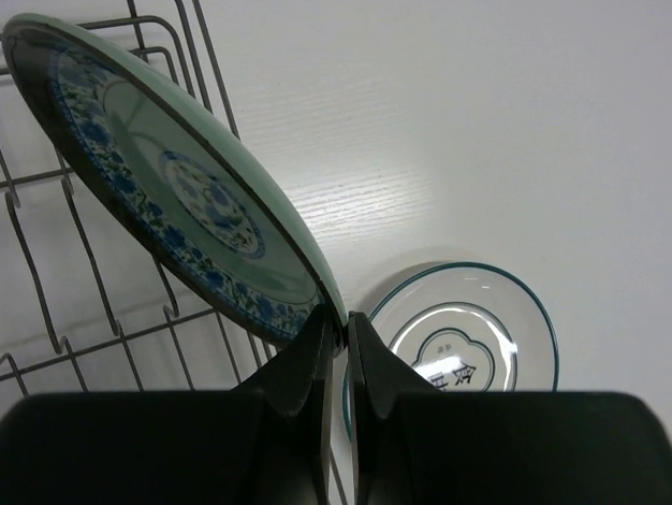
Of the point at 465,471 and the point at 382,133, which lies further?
the point at 382,133

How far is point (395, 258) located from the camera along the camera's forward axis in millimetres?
339

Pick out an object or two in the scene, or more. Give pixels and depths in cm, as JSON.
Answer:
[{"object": "green plate", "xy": [187, 190], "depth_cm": 16.9}]

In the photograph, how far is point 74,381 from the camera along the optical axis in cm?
27.9

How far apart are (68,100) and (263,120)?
0.167 metres

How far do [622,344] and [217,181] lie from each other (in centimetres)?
43.3

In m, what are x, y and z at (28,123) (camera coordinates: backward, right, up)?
(-0.267, -0.193, 0.081)

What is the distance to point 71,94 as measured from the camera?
0.487 feet

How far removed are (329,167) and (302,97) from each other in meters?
0.054

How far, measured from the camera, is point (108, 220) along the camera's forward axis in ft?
0.924

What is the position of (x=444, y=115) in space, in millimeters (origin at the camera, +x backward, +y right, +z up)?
(-347, 90, 113)

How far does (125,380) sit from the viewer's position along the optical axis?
0.288 meters

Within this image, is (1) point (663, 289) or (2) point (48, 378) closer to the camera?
(2) point (48, 378)

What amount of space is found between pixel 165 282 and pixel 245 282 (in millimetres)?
124

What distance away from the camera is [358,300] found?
0.332 metres

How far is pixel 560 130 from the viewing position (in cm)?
37.9

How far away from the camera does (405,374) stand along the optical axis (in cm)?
8.8

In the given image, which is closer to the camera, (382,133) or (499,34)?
(382,133)
